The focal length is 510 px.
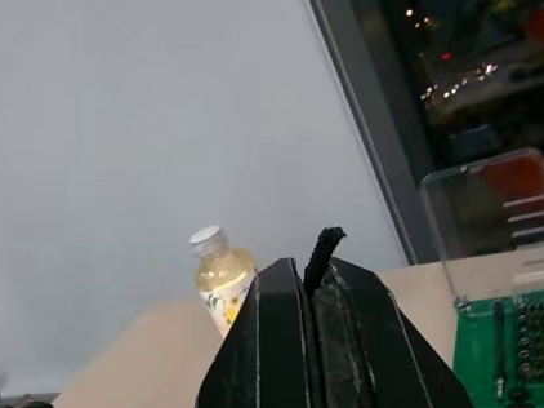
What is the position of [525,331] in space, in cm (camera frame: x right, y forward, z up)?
(21.4, 42.9, -10.8)

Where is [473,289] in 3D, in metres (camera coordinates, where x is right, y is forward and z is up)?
(0.195, 0.493, -0.083)

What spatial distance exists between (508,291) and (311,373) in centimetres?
47.5

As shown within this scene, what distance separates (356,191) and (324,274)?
77.4 cm

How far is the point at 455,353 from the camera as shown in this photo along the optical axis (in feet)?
1.457

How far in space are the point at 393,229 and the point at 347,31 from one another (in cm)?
32.0

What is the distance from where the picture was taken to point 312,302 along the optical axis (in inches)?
3.18

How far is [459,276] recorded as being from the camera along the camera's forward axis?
0.493m

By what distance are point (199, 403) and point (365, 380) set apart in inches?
0.89

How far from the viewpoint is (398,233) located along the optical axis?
83.9 cm

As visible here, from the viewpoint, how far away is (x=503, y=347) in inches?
16.66

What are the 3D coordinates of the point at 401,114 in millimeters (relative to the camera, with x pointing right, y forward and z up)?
(212, 846, 146)

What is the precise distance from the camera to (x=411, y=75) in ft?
3.006

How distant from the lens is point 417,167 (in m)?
0.847

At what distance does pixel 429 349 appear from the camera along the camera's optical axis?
2.77 inches

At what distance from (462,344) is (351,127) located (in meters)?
0.441

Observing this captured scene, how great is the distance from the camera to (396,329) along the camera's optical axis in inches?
2.79

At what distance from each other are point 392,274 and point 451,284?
0.486ft
